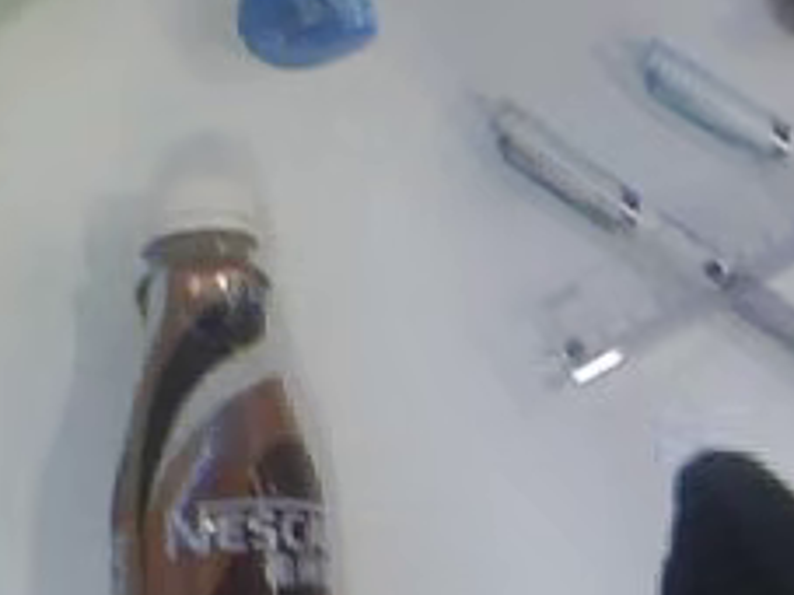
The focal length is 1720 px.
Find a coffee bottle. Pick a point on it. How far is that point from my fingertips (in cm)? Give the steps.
Where the fingertips would meet: at (301, 578), depth ≈ 12.0 cm
Coffee bottle: at (222, 582), depth ≈ 42.1 cm
Forward = object depth - fingertip depth = 42.1 - 12.0 = 30.1 cm
Right of the fingertips ≈ -1.4 cm
Down from the fingertips ≈ 8.0 cm
Straight-line distance = √(forward² + right² + down²) = √(30.1² + (-1.4)² + 8.0²) = 31.2 cm
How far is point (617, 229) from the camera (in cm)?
51.9
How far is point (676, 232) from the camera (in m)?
0.52
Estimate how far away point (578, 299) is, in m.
0.50
